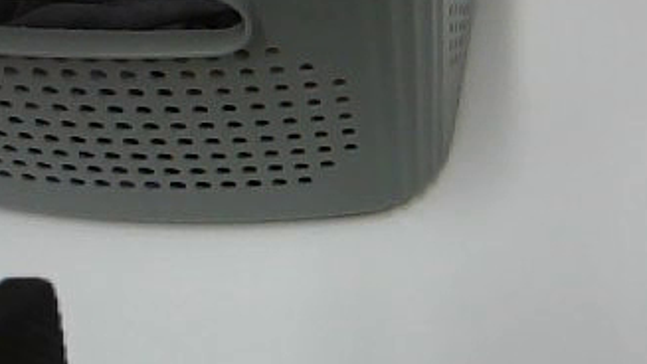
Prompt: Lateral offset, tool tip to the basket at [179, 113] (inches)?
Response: 3.8 in left

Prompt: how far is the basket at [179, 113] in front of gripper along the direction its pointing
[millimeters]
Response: approximately 228 mm

